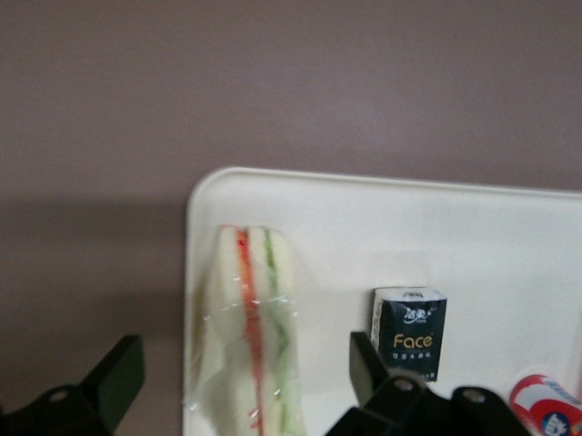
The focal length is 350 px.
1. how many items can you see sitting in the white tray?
three items
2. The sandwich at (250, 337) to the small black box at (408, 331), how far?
Roughly 5.0 inches in a straight line.
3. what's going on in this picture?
a white tray on a brownish surface holds a wrapped sandwich, a small black box that says face and part of a red, white and blue item, with dark gripper fingers at the bottom edge.
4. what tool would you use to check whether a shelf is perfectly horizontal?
a spirit level
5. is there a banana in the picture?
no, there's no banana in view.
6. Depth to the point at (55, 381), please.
The point at (55, 381) sits about 10.4 inches away.
